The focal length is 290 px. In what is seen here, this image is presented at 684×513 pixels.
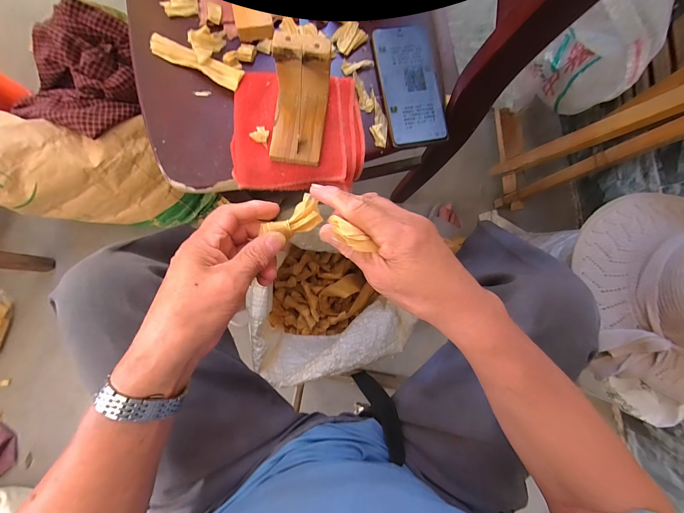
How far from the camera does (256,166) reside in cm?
35.8

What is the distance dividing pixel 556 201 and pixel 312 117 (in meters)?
0.80

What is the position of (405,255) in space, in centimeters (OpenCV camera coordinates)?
(4.7, -0.1, 21.4)

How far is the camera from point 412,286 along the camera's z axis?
218 millimetres

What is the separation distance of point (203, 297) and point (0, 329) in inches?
36.35

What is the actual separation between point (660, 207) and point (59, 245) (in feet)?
4.39

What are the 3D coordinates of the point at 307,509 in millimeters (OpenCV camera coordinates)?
(-31, 225, 257)

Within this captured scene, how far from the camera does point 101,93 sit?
552mm

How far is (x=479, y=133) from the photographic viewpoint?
80.1 cm

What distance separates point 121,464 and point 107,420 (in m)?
0.04

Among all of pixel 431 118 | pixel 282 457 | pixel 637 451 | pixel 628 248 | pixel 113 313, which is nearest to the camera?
pixel 113 313

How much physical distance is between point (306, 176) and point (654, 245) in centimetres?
50.4

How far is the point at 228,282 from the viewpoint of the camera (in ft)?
0.71

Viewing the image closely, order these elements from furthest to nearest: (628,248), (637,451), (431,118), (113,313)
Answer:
(637,451) > (628,248) > (431,118) > (113,313)

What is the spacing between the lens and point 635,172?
66.9 centimetres

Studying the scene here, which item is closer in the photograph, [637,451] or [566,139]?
[566,139]

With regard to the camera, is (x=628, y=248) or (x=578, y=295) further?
(x=628, y=248)

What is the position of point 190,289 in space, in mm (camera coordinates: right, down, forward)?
(-109, 24, 209)

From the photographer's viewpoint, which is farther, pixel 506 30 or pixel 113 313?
pixel 113 313

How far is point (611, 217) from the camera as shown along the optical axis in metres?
0.48

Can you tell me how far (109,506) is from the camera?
205mm

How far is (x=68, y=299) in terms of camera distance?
29.2 cm

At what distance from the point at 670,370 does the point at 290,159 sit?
0.59 metres
